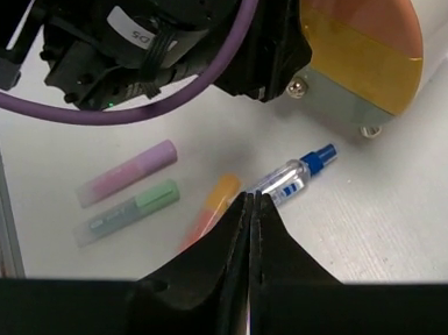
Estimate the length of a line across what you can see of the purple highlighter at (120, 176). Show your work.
Physical size ≈ 12.2 cm
Endpoints: (78, 199), (175, 148)
Size in the image = √((175 - 78)² + (199 - 148)²) = 110 px
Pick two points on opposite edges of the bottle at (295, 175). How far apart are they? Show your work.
Physical size ≈ 3.2 cm
Endpoints: (287, 163), (304, 188)
Size in the image = √((304 - 287)² + (188 - 163)²) = 30 px
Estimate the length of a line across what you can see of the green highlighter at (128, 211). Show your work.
Physical size ≈ 11.9 cm
Endpoints: (75, 238), (177, 188)
Size in the image = √((177 - 75)² + (238 - 188)²) = 114 px
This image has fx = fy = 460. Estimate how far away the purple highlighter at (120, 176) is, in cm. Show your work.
Distance = focal length · physical size / size in the image = 460 · 12.2 / 110 = 51.0 cm
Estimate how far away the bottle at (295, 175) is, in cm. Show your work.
Distance = focal length · physical size / size in the image = 460 · 3.2 / 30 = 49.1 cm
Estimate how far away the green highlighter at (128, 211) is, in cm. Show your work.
Distance = focal length · physical size / size in the image = 460 · 11.9 / 114 = 48.0 cm
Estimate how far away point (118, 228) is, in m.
0.486
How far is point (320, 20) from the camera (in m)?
0.380
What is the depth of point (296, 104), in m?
0.541
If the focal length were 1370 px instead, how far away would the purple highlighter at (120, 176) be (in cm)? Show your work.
Distance = focal length · physical size / size in the image = 1370 · 12.2 / 110 = 151.9 cm
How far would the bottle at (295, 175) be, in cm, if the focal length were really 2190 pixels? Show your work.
Distance = focal length · physical size / size in the image = 2190 · 3.2 / 30 = 233.6 cm
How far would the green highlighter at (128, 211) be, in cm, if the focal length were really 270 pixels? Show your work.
Distance = focal length · physical size / size in the image = 270 · 11.9 / 114 = 28.2 cm
